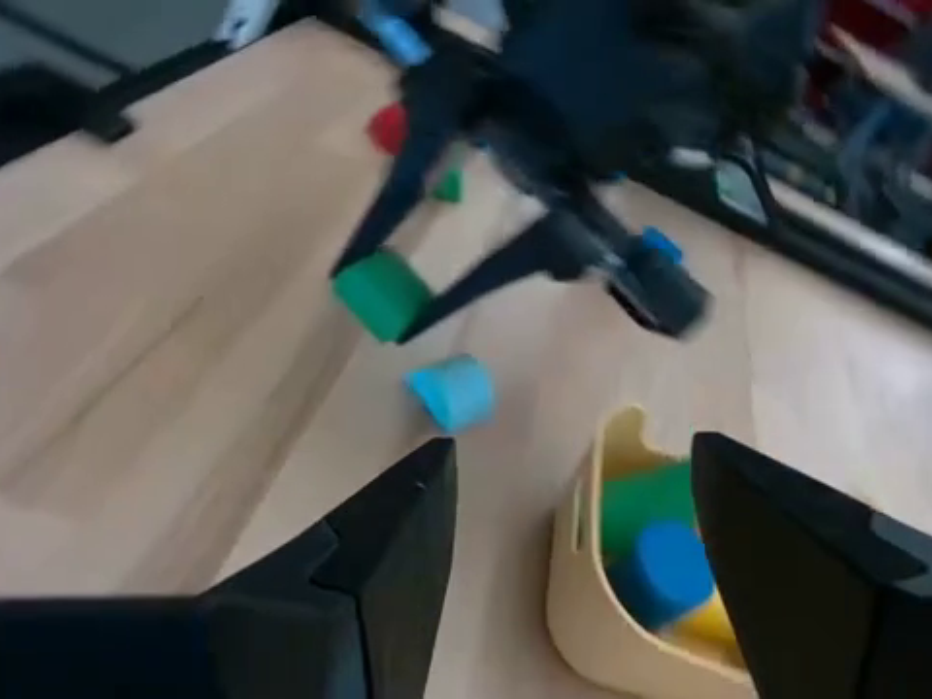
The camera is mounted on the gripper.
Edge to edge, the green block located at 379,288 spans 1 inch.
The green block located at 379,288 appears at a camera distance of 9 inches.
